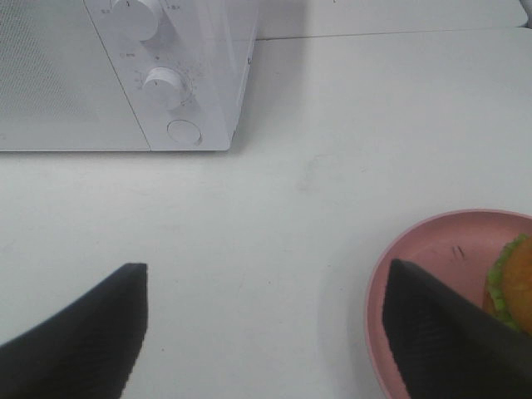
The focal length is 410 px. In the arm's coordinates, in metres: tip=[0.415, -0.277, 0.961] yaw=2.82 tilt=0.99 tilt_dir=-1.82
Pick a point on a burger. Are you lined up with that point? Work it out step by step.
Burger: at (514, 283)
Going straight down, the gripper lands: below the picture
Offset right in the picture ≈ 0.145 m
Offset up in the picture ≈ 0.057 m
Picture right, in the arm's axes = (cos(yaw), sin(yaw)) = (cos(2.82), sin(2.82)) = (-0.949, 0.316)
Picture up, in the arm's axes = (-sin(yaw), cos(yaw)) = (-0.316, -0.949)
Move = offset right · picture right + offset up · picture up = 0.145 · (-0.949, 0.316) + 0.057 · (-0.316, -0.949) = (-0.156, -0.008) m
New position = tip + move = (0.415, -0.277) + (-0.156, -0.008) = (0.259, -0.285) m
Distance to move = √((-0.156)² + (-0.008)²) = 0.156 m
Lined up (within 0.02 m)? 0.156 ≥ 0.02, so no
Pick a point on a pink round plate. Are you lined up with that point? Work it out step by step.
Pink round plate: at (432, 246)
Going straight down, the gripper lands: below the picture
Offset right in the picture ≈ 0.128 m
Offset up in the picture ≈ 0.120 m
Picture right, in the arm's axes = (cos(yaw), sin(yaw)) = (cos(2.82), sin(2.82)) = (-0.949, 0.316)
Picture up, in the arm's axes = (-sin(yaw), cos(yaw)) = (-0.316, -0.949)
Move = offset right · picture right + offset up · picture up = 0.128 · (-0.949, 0.316) + 0.120 · (-0.316, -0.949) = (-0.159, -0.073) m
New position = tip + move = (0.415, -0.277) + (-0.159, -0.073) = (0.256, -0.350) m
Distance to move = √((-0.159)² + (-0.073)²) = 0.175 m
Lined up (within 0.02 m)? 0.175 ≥ 0.02, so no
